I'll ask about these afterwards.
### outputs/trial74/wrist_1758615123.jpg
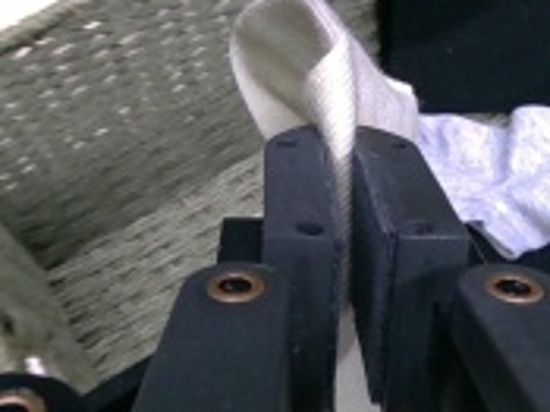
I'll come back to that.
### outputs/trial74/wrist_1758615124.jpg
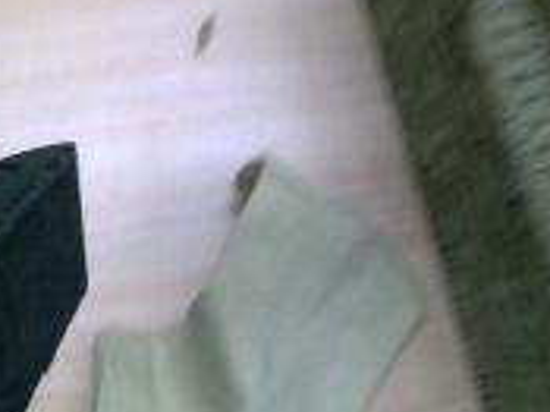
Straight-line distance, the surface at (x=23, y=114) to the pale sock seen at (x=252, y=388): 12.8 cm.
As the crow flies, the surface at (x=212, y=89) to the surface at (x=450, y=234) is 10.4 cm.
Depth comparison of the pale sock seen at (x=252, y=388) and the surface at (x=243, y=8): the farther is the surface at (x=243, y=8).
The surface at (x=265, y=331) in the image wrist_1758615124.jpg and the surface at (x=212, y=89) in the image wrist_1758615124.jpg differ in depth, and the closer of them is the surface at (x=265, y=331) in the image wrist_1758615124.jpg.
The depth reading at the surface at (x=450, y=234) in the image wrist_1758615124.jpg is 23.2 cm.
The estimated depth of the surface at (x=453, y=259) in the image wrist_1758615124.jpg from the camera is 23.4 cm.
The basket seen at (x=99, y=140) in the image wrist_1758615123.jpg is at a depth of 32.3 cm.
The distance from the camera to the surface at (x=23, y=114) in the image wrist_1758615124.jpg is 25.0 cm.
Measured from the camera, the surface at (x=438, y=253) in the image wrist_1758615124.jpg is 24.5 cm away.
